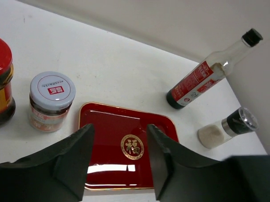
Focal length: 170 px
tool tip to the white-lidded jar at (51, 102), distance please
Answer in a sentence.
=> The white-lidded jar at (51, 102) lies roughly 12.9 centimetres from the fingertips.
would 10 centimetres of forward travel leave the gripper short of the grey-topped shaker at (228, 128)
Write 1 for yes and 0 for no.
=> 1
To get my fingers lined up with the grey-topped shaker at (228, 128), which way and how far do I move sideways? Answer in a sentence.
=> The TCP must translate sideways to align with the grey-topped shaker at (228, 128), by 25.5 centimetres right.
